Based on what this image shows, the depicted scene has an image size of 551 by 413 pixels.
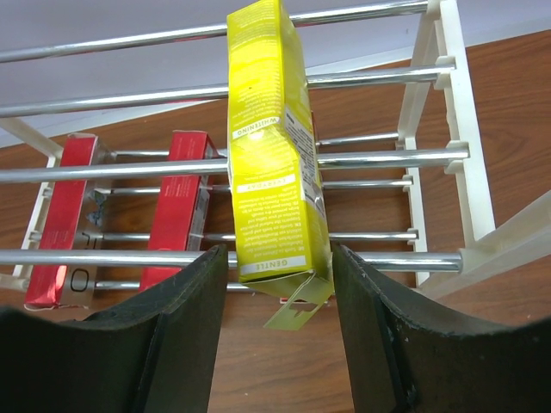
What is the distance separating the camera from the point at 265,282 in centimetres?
13.3

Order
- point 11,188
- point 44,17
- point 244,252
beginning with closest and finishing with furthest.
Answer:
1. point 244,252
2. point 44,17
3. point 11,188

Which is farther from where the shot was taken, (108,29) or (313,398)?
(108,29)

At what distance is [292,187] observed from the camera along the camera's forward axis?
14.3 cm

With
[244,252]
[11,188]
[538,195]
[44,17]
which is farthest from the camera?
[11,188]

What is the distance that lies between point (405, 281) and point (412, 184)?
99 millimetres

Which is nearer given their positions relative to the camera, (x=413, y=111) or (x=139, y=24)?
(x=413, y=111)

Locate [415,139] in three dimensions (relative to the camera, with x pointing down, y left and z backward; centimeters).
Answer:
(-7.6, -14.1, -35.8)

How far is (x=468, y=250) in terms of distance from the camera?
15.7 cm

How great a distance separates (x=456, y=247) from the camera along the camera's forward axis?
0.346 metres

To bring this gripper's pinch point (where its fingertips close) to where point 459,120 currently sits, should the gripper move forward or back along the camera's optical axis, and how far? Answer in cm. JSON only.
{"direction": "forward", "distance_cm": 3.3}

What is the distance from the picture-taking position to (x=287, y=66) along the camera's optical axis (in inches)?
6.76

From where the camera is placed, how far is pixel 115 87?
0.477m

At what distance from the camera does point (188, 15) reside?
1.281ft

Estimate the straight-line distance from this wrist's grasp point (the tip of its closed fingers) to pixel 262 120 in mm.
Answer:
61

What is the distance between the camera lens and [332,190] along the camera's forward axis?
1.280ft

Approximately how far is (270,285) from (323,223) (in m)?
0.039

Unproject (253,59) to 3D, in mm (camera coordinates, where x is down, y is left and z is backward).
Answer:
(-77, 15, -171)

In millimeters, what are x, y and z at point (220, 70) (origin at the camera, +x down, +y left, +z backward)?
(-197, 85, -468)

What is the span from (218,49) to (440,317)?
17.85 inches

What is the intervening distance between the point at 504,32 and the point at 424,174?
0.238 metres

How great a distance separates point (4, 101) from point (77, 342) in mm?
592

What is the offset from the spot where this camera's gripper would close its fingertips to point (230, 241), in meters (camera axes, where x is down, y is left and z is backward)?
(0.015, 0.057, -0.230)

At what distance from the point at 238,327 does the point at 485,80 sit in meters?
0.409

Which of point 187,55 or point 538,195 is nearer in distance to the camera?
point 538,195

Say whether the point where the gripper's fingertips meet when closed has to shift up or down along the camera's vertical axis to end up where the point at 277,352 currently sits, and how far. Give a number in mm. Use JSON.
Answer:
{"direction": "down", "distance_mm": 125}

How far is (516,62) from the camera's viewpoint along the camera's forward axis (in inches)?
16.00
